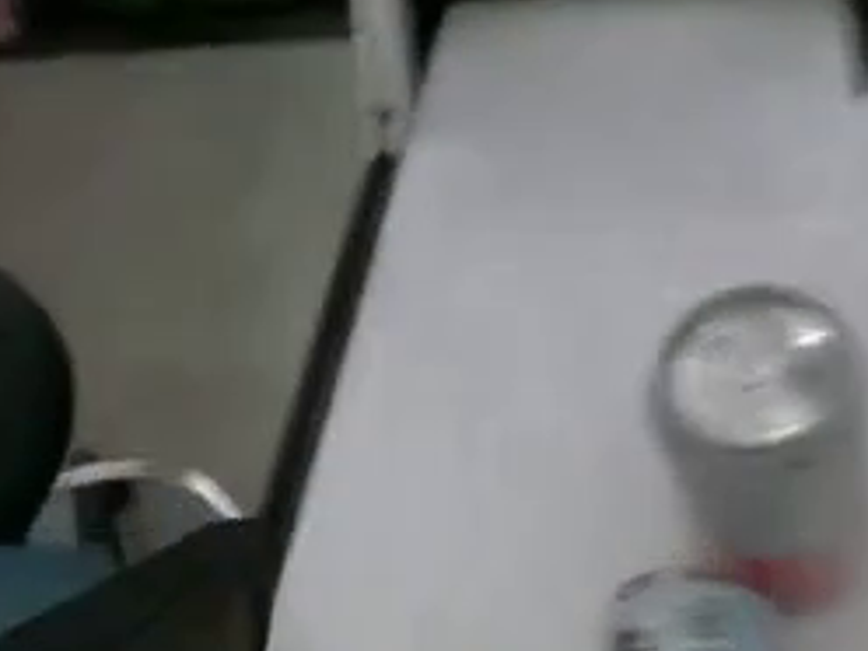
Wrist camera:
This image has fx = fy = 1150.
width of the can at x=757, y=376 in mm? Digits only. 57
